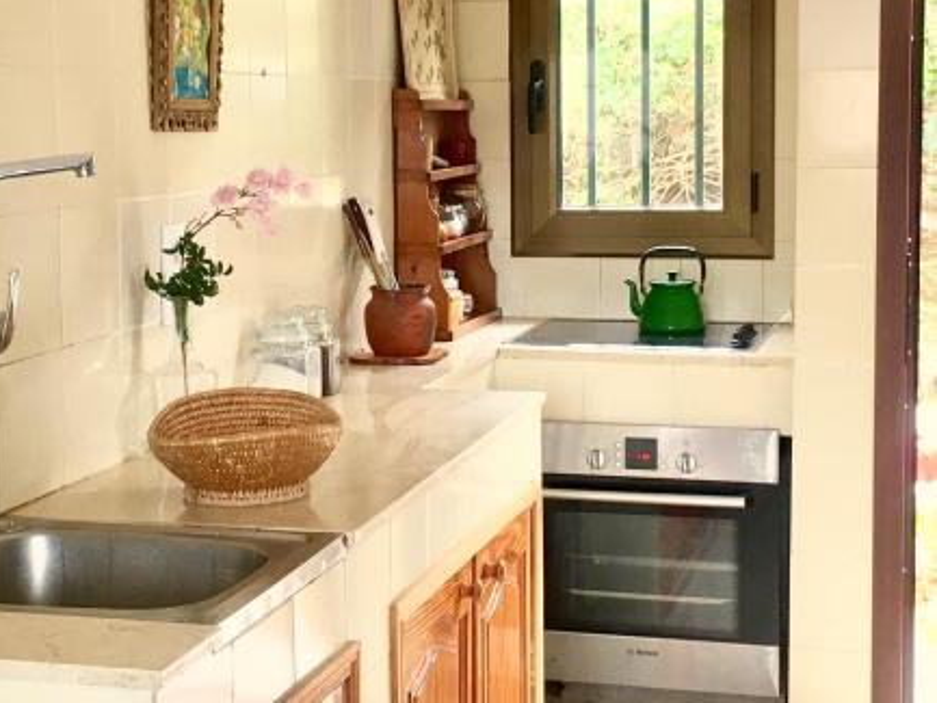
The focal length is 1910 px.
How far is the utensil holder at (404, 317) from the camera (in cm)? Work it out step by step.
Edge pixels: (402, 285), (402, 358)
Actual span ≈ 15.9 cm
Apparent span = 358 − 285 = 73 px
Depth = focal length × actual span ÷ apparent span = 1910 × 15.9 ÷ 73 = 416.0 cm
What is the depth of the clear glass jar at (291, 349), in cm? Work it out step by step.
Edge pixels: (287, 311), (287, 388)
Actual span ≈ 14.8 cm
Apparent span = 388 − 311 = 77 px
Depth = focal length × actual span ÷ apparent span = 1910 × 14.8 ÷ 77 = 367.1 cm
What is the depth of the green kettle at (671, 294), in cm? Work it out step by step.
Edge pixels: (665, 245), (665, 340)
Actual span ≈ 22.6 cm
Apparent span = 340 − 245 = 95 px
Depth = focal length × actual span ÷ apparent span = 1910 × 22.6 ÷ 95 = 454.4 cm
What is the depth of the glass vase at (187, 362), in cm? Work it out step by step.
Edge pixels: (163, 299), (163, 407)
Actual span ≈ 18.3 cm
Apparent span = 407 − 299 = 108 px
Depth = focal length × actual span ÷ apparent span = 1910 × 18.3 ÷ 108 = 323.6 cm
